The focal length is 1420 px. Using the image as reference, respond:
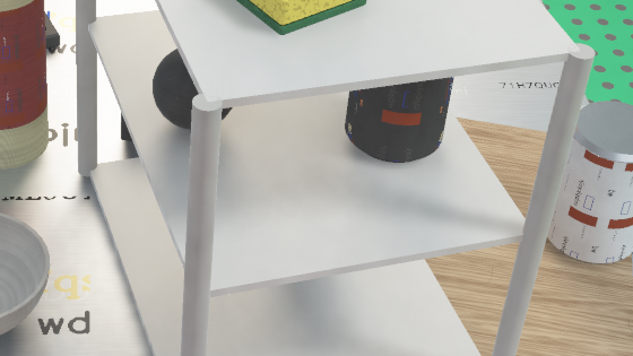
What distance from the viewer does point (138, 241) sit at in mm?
1071

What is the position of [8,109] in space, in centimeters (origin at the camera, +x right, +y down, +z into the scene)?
(-24.0, -5.4, 109.8)

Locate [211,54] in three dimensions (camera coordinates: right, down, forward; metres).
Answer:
(-0.058, -0.068, 0.779)

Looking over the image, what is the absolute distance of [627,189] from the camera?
1.05 m

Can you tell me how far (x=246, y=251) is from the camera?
866 mm

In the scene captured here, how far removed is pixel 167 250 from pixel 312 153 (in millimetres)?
177

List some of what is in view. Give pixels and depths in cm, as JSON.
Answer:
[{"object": "can", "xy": [607, 182], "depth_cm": 105.2}]

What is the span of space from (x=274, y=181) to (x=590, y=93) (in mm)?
2065

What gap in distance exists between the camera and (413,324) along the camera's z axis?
1030 millimetres

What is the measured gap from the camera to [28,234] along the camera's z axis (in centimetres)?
101.7

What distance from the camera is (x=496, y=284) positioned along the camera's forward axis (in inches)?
42.53

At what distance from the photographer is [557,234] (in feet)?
3.63

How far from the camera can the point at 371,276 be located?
106.6 centimetres
